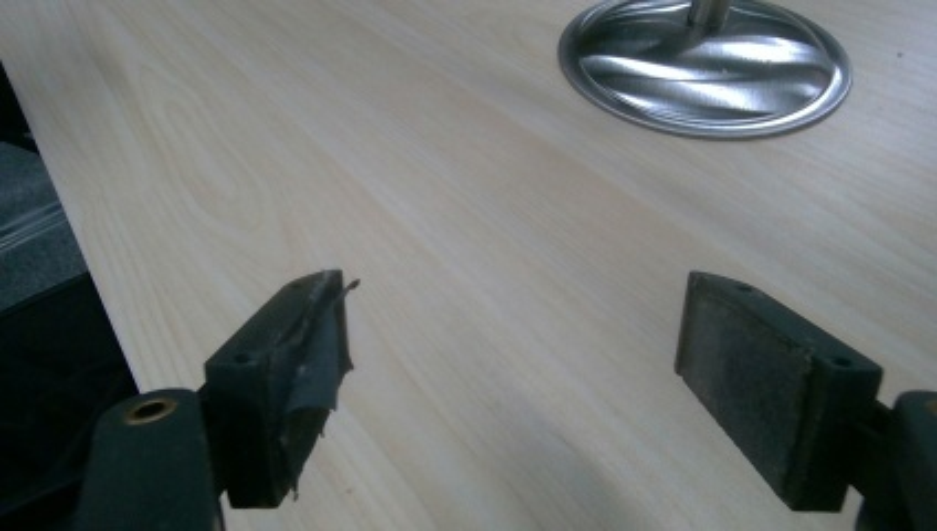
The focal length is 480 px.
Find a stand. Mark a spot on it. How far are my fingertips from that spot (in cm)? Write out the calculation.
Where the fingertips would meet: at (505, 293), depth ≈ 11.2 cm
Stand: at (703, 67), depth ≈ 23.9 cm
Forward = object depth - fingertip depth = 23.9 - 11.2 = 12.7 cm
Right of the fingertips ≈ 11.0 cm
Down from the fingertips ≈ -10.6 cm
Distance = √(forward² + right² + down²) = √(12.7² + 11.0² + (-10.6)²) = 19.9 cm
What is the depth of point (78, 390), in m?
0.252
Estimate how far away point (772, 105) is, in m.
0.225
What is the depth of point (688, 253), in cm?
18.2
